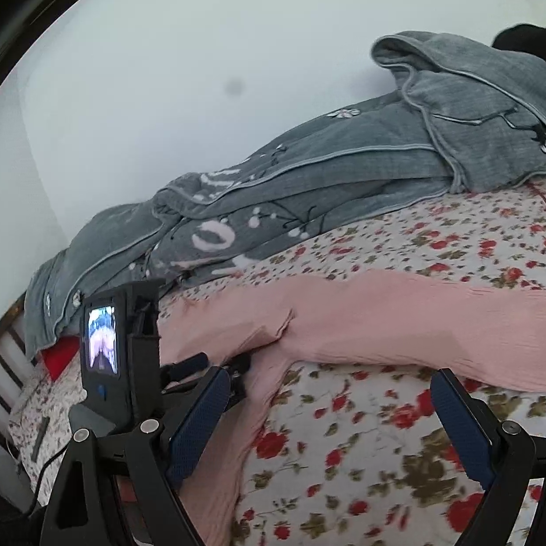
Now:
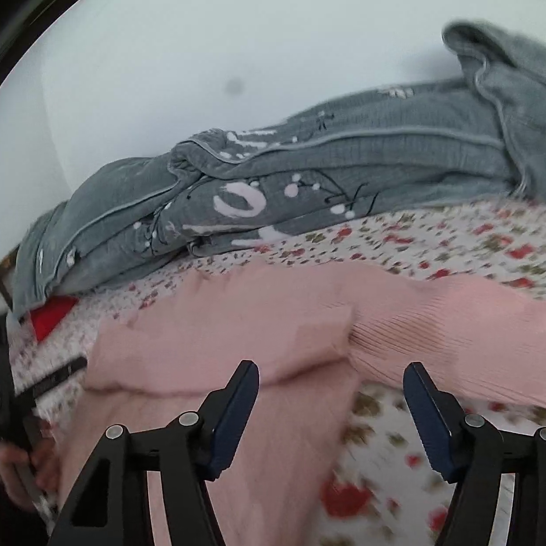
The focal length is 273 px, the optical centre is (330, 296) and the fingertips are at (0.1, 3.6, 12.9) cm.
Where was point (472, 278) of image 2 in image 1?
[387, 272]
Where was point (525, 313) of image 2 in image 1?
[426, 292]
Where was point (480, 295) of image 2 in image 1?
[388, 285]
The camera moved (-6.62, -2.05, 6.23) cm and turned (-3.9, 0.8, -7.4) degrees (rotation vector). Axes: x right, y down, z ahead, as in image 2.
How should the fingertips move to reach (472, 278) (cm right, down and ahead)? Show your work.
Same point in image 1: (387, 272)
Lens distortion: too large to triangulate
Depth by eye ≈ 19.7 cm
Right of the camera ≈ 11.4 cm
Down from the camera ≈ -1.4 cm
Offset = (right, down, depth) − fingertips = (11.4, -1.4, 19.7) − (0.1, 3.6, 12.9) = (11.3, -5.0, 6.8) cm
Between the fingers? no
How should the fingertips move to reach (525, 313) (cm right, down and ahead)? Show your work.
Same point in image 1: (426, 292)
Lens distortion: too large to triangulate
Depth by eye ≈ 16.9 cm
Right of the camera ≈ 15.0 cm
Down from the camera ≈ 1.3 cm
Offset = (right, down, depth) − fingertips = (15.0, 1.3, 16.9) − (0.1, 3.6, 12.9) = (14.9, -2.3, 4.0) cm
Between the fingers? no
